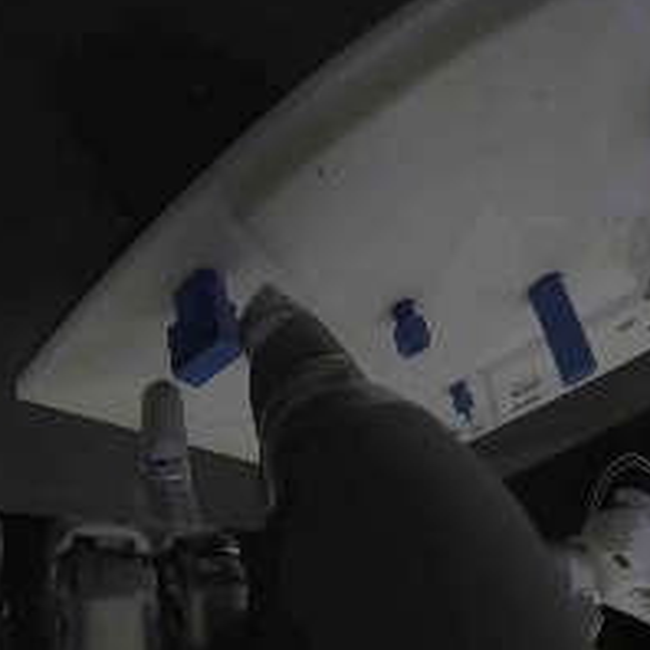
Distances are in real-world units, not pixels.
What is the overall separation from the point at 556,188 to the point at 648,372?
47.3 centimetres

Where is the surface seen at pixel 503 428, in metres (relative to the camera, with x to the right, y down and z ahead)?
(0.194, 0.080, 0.453)

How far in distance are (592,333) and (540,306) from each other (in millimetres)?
125

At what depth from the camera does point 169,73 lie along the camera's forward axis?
0.098m

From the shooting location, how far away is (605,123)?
0.401 ft

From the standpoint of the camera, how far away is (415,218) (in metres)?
0.134

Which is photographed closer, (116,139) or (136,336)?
(116,139)

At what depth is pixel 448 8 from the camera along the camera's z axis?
10.1 cm

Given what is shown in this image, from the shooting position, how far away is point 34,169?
0.324 ft

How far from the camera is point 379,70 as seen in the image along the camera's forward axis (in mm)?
105

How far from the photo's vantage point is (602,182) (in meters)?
0.143

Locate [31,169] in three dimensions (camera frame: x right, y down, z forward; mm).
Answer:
(-73, -37, 98)

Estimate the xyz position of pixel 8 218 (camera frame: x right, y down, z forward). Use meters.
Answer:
(-0.086, -0.029, 0.104)

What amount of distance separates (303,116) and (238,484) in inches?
10.31

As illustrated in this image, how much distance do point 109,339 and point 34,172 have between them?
0.199ft

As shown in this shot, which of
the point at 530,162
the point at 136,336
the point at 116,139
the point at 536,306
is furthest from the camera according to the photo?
the point at 536,306

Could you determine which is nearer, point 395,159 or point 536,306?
point 395,159

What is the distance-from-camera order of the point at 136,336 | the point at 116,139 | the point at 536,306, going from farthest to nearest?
the point at 536,306
the point at 136,336
the point at 116,139

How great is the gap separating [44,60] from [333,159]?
2.72 inches

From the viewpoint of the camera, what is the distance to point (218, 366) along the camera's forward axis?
135 millimetres

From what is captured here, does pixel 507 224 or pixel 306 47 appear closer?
pixel 306 47

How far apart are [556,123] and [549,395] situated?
314mm

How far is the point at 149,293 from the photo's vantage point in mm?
138
